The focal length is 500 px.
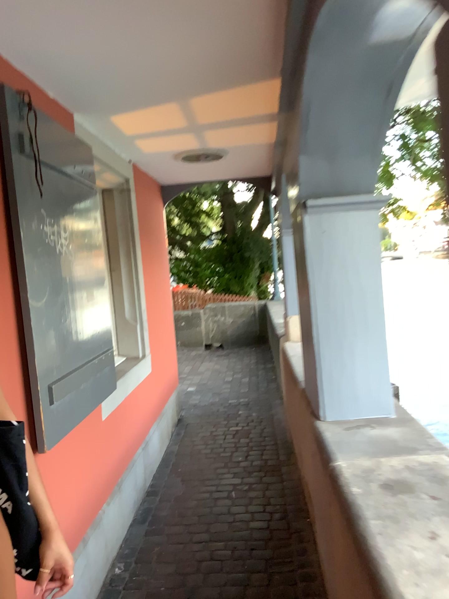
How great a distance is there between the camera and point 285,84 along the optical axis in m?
1.76

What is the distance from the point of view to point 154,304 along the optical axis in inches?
157

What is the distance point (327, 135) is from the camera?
1.81 metres

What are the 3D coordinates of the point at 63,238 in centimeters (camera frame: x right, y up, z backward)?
(-64, 22, -198)

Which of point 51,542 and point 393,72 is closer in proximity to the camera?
point 51,542

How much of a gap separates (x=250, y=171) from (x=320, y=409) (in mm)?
2636

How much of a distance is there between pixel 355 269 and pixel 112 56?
4.08 ft

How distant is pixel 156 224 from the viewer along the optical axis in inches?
163

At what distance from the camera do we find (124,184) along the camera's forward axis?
3375 millimetres

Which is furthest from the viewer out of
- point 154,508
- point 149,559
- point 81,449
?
point 154,508

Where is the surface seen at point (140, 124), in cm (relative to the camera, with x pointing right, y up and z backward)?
(-45, 92, -271)

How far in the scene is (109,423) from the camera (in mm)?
2562

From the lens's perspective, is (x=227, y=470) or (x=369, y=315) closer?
(x=369, y=315)

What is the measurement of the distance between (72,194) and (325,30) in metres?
1.25

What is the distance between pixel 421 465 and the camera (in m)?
1.58

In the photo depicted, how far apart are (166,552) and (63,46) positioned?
7.40 ft

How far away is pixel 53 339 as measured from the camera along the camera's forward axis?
1809 mm

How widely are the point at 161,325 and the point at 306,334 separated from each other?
6.55 ft

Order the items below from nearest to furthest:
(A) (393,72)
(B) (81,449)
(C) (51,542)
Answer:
(C) (51,542) → (A) (393,72) → (B) (81,449)

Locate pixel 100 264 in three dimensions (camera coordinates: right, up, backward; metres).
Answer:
(-0.62, 0.14, -2.52)

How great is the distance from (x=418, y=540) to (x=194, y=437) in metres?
2.94

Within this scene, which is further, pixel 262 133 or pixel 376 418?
pixel 262 133

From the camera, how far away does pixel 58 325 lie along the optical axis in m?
1.86
